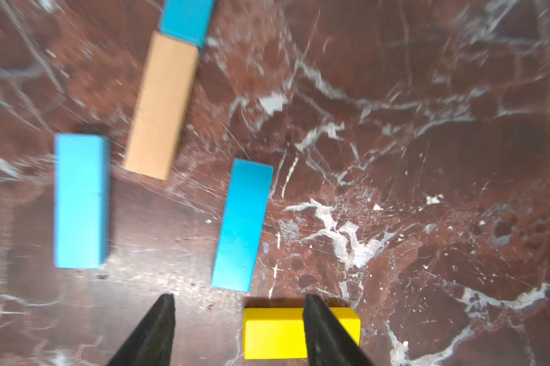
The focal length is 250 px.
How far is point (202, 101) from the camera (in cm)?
18.7
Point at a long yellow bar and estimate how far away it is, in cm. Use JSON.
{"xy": [274, 333], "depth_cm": 18.8}
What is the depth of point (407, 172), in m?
0.21
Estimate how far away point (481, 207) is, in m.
0.21
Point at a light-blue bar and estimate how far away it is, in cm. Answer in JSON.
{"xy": [80, 202], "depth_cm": 17.0}
